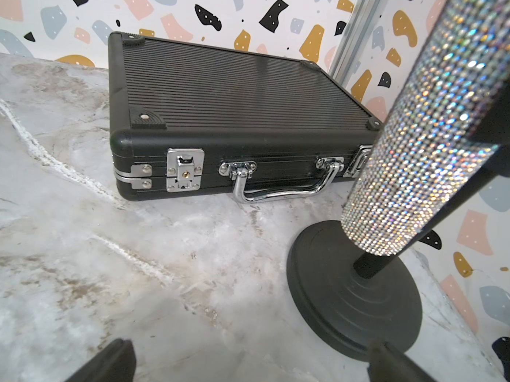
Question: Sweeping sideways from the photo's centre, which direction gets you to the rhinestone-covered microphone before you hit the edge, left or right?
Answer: right

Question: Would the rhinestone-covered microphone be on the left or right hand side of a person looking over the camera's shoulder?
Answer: right

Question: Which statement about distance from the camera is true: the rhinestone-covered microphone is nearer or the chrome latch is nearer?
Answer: the rhinestone-covered microphone is nearer

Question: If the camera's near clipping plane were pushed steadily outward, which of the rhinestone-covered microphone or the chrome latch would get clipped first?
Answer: the rhinestone-covered microphone

